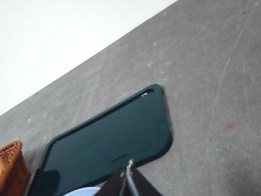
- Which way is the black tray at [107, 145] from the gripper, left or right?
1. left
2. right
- 1
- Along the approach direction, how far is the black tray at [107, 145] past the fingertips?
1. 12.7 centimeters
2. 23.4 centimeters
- 2
